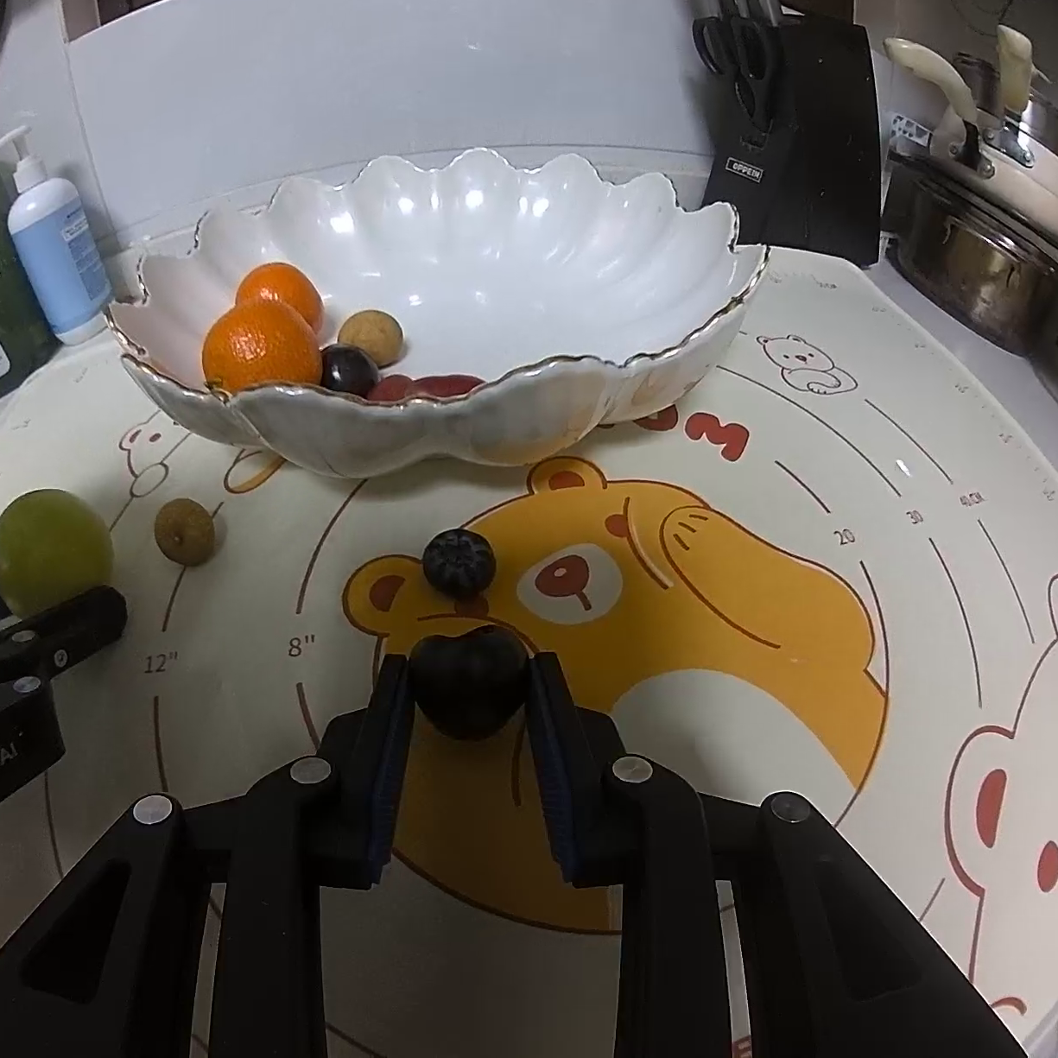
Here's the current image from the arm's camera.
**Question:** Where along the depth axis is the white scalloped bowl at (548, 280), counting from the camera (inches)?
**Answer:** Around 10.8 inches

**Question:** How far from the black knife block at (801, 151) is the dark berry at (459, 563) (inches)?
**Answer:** Around 15.5 inches

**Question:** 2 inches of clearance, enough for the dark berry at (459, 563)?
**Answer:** Yes

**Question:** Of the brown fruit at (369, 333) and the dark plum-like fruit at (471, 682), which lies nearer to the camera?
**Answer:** The dark plum-like fruit

